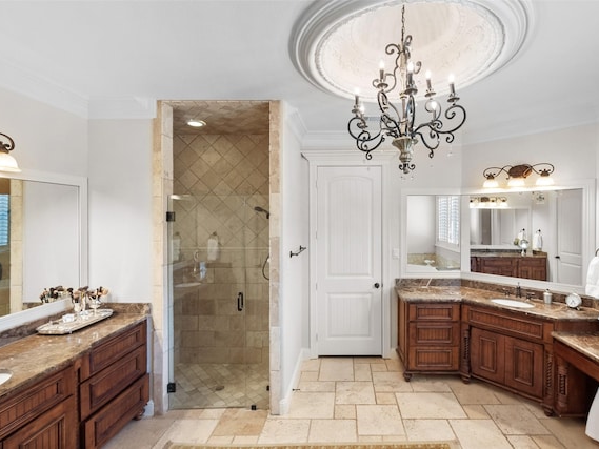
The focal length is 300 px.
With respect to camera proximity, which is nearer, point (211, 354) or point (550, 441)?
point (550, 441)

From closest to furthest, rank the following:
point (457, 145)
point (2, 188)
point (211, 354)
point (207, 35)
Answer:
1. point (207, 35)
2. point (2, 188)
3. point (211, 354)
4. point (457, 145)

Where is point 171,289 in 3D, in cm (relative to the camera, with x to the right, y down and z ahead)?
(-111, 56, 260)

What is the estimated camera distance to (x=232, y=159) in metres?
3.39

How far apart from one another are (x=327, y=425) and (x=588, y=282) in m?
2.47

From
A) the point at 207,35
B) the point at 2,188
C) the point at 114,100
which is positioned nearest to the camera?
the point at 207,35

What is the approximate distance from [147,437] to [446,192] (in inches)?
142

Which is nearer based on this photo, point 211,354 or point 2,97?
point 2,97

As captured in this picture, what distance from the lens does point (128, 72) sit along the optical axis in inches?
79.7

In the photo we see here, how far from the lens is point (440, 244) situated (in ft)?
11.5

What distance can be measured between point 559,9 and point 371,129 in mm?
1815

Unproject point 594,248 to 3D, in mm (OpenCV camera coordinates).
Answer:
(2547, 209, 2701)

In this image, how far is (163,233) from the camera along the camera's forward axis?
2.49 m

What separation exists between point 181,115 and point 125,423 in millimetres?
2510

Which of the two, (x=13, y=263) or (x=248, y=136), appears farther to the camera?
(x=248, y=136)

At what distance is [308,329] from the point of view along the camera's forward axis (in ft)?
11.7

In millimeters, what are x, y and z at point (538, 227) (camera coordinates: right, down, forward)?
(2347, 31, 3056)

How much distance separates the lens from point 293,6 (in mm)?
1428

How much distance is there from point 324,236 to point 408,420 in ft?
6.27

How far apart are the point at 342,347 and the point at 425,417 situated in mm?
1229

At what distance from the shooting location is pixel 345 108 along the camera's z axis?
2.70 meters

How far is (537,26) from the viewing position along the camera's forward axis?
1586 mm

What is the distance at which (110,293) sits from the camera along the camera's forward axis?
2.50 m
